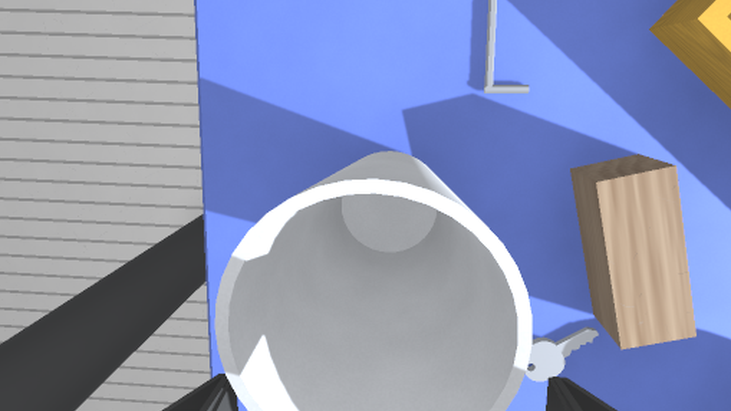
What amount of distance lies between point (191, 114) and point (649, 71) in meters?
0.78

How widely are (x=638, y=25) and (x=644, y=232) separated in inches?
3.28

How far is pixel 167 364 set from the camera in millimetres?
972

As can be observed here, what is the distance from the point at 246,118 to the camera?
0.21 metres

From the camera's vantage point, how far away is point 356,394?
0.13 metres

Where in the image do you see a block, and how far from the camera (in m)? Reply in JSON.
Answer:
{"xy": [635, 249], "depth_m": 0.183}

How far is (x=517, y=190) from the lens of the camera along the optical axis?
21.1 centimetres

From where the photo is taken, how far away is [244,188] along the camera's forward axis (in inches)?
8.70

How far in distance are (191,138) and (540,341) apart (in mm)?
761

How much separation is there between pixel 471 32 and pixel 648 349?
0.17 meters

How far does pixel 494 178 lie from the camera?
0.21 m

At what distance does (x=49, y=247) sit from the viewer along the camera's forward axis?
93.1cm

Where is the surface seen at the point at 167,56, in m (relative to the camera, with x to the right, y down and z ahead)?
(-0.335, -0.252, 0.824)

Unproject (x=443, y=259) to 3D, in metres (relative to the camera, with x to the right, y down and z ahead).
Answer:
(0.029, 0.020, 0.181)

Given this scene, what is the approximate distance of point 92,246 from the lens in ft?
3.03

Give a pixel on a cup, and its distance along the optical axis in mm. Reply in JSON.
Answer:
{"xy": [374, 312], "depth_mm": 172}

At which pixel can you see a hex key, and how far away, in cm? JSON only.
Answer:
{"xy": [491, 43], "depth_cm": 19.4}
